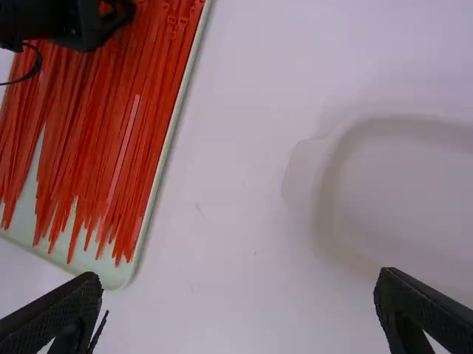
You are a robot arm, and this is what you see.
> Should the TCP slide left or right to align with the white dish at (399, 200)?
Confirmed: right.
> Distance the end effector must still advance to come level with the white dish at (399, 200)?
Around 0.146 m to go.
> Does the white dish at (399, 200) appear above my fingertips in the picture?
Yes.
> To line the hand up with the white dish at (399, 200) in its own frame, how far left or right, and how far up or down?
Shift 0.138 m to the right and 0.051 m down.
